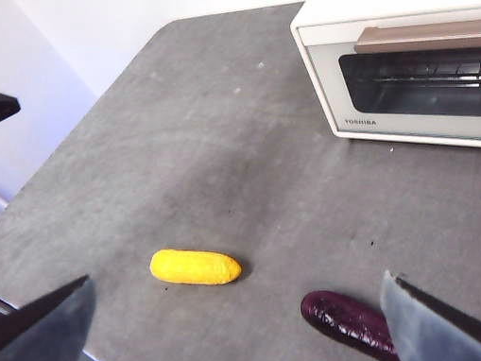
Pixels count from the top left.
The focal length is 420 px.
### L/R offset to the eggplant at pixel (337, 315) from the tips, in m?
About 0.092 metres to the right, I think.

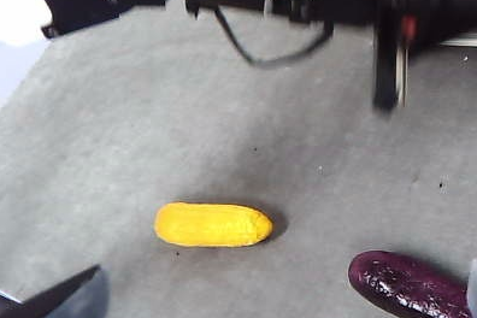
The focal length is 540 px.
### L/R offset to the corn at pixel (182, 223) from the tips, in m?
About 0.109 metres to the left, I think.

